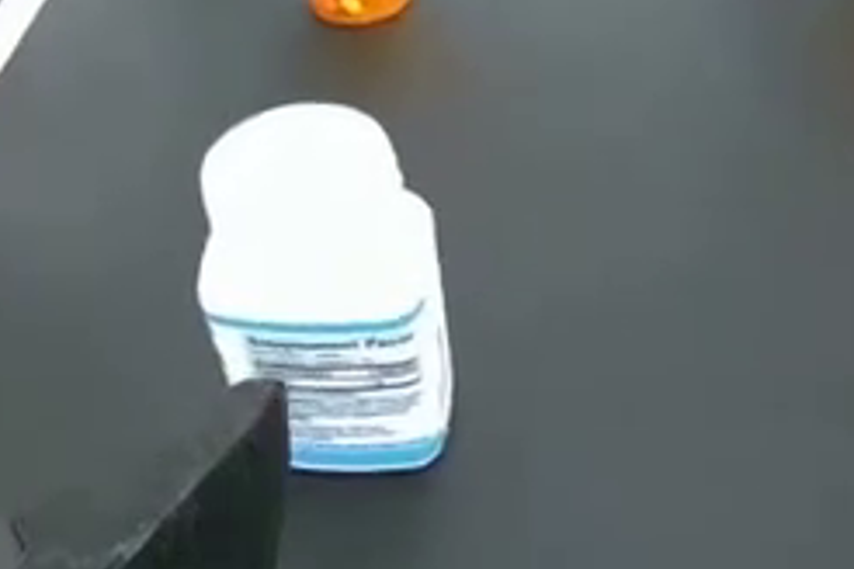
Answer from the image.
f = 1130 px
the white bottle real width = 5.0 centimetres.
the white bottle depth value = 23.0 centimetres.
